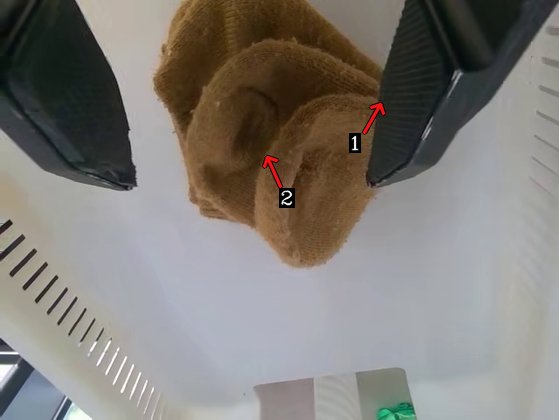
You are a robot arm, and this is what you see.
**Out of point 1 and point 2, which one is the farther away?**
point 2

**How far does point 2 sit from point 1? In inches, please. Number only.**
1.6

